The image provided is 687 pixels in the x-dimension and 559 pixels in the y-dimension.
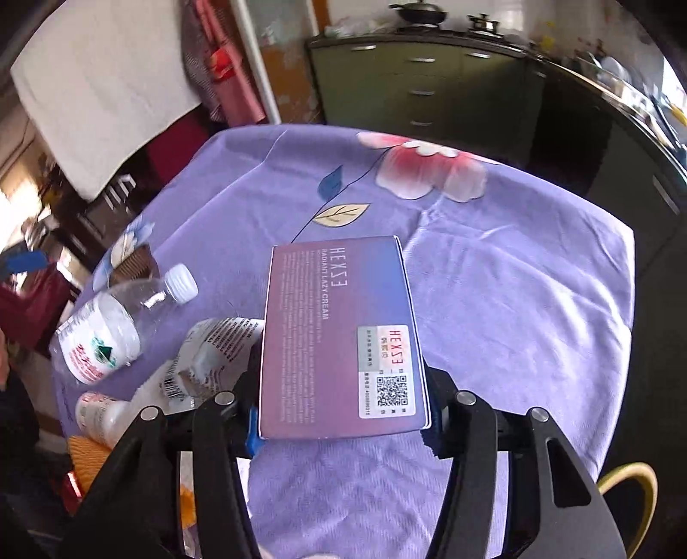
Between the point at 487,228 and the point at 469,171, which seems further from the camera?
the point at 469,171

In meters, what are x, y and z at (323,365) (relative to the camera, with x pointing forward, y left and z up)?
(0.079, 0.006, -0.025)

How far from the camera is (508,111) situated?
1.09 m

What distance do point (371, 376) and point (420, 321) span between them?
0.318 feet

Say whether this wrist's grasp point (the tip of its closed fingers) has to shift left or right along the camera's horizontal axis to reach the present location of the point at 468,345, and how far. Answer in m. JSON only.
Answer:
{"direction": "right", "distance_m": 0.078}

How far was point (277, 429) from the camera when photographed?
0.07m

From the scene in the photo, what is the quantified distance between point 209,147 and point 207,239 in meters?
0.23

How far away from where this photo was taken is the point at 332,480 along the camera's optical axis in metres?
0.12

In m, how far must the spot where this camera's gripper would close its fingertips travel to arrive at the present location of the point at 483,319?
0.10

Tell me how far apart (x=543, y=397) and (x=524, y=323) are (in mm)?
53

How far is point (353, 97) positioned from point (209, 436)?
1772 mm

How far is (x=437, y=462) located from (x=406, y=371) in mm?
87

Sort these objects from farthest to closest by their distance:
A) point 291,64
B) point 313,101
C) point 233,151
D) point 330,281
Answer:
point 313,101 → point 291,64 → point 233,151 → point 330,281

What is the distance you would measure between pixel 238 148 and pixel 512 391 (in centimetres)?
43.3

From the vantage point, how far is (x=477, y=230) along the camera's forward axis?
197 millimetres

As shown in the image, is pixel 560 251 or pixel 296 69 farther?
pixel 296 69

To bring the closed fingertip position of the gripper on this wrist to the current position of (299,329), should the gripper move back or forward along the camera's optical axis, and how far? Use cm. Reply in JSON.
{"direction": "back", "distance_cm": 4.4}

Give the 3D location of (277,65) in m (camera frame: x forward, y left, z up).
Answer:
(0.943, 0.317, 1.071)

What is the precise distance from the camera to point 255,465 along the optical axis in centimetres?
12.8

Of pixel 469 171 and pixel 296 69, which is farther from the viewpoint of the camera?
pixel 296 69

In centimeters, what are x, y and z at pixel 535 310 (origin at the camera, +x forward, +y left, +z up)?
(15.1, -13.7, -1.9)

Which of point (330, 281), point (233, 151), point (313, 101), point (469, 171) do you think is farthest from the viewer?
point (313, 101)

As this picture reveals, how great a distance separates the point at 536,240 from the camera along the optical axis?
180 millimetres

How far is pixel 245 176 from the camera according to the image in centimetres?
30.4

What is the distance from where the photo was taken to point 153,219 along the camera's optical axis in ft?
0.98

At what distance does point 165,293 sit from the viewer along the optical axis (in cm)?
19.6

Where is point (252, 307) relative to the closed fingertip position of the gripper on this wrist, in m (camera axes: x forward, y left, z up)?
(0.063, 0.068, 0.019)
